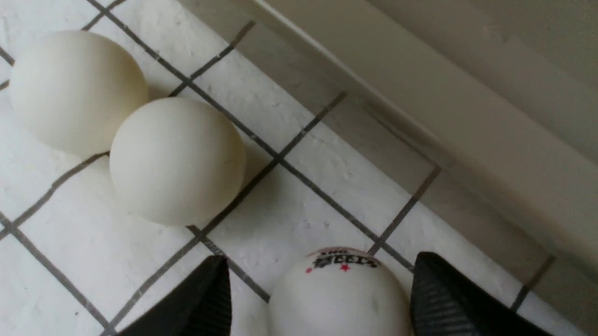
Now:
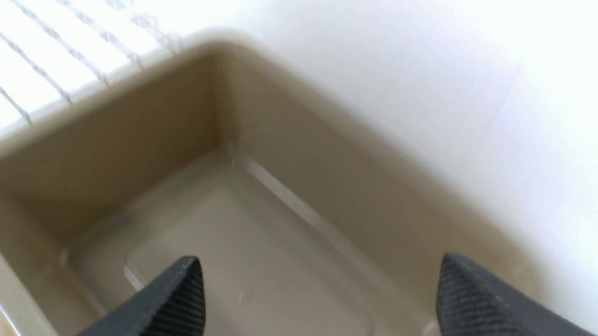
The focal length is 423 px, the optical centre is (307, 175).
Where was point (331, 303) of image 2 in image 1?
out of view
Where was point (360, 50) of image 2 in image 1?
out of view
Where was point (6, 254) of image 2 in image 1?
out of view
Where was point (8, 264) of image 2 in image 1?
out of view
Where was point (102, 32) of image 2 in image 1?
out of view
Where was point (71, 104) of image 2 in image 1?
out of view
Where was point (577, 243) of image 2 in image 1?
out of view
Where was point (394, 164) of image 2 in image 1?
out of view
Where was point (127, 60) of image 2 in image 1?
out of view
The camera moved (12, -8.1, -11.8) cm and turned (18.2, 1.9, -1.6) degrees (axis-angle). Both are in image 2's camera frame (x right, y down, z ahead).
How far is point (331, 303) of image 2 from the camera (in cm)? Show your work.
Same point in image 1: out of view, so can't triangulate
Depth by eye ≈ 32.4 cm
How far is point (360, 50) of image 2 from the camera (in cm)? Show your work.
Same point in image 1: out of view, so can't triangulate
Depth by eye ≈ 30.3 cm
